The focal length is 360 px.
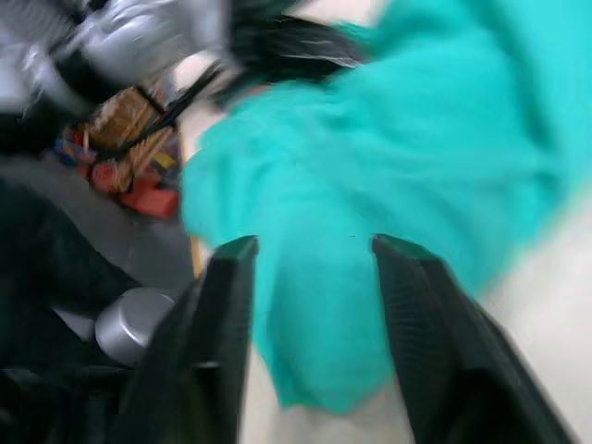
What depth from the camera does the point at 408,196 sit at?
0.129 meters

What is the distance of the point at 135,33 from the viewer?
0.251m

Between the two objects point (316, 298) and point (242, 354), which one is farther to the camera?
point (316, 298)

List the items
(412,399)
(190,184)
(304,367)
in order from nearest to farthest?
(412,399), (304,367), (190,184)

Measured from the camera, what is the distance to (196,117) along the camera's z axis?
33.0cm

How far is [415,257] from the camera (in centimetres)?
7.9

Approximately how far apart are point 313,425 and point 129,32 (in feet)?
0.880

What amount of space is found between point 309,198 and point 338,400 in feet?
0.242

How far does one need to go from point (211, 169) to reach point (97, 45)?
0.152m

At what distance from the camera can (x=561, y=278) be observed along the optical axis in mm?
121

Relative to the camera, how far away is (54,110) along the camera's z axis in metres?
0.291

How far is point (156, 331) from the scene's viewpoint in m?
0.063

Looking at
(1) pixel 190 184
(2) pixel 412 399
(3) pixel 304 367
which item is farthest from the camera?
(1) pixel 190 184

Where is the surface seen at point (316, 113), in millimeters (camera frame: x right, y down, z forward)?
(9, -50, 169)

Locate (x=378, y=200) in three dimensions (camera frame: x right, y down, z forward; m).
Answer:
(0.030, -0.007, 0.133)

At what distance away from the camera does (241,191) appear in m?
0.171

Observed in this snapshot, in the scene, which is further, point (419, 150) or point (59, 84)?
point (59, 84)

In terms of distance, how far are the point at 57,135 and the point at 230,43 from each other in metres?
0.200

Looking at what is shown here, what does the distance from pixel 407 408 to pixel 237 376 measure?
38 mm

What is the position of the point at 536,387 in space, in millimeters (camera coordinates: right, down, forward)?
(42, 29, 62)

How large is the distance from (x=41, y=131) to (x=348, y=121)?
11.35 inches

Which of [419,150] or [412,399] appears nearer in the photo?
[412,399]

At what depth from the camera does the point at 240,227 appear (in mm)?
160
